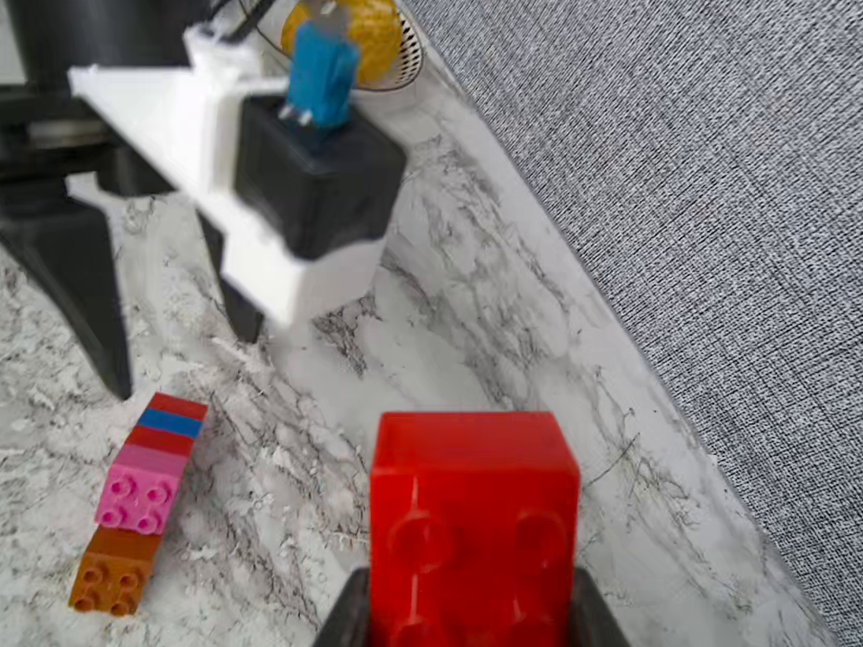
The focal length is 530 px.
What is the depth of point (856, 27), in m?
0.432
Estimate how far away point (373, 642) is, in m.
0.081
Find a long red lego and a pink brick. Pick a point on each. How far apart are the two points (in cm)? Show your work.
Long red lego: at (477, 478), depth ≈ 7.8 cm
Pink brick: at (140, 488), depth ≈ 26.3 cm
Gap in the image plane ≈ 17.6 cm
Depth gap = 26.3 - 7.8 = 18.5 cm
Distance = sqrt(gap in the image plane^2 + depth gap^2) = sqrt(17.6^2 + 18.5^2) = 25.5 cm
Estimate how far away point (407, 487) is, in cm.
7.8
